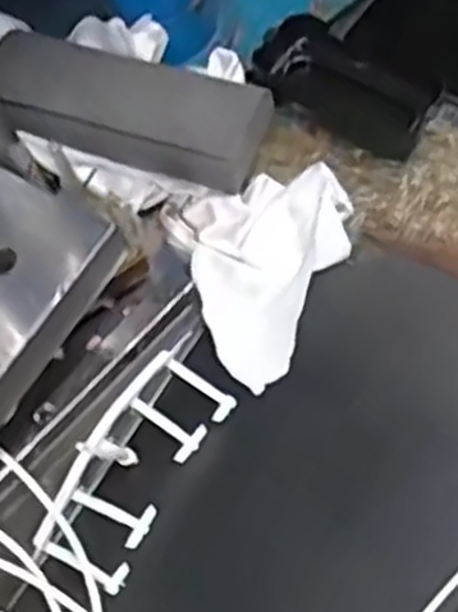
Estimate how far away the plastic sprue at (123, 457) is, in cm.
42.4
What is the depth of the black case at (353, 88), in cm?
51.0
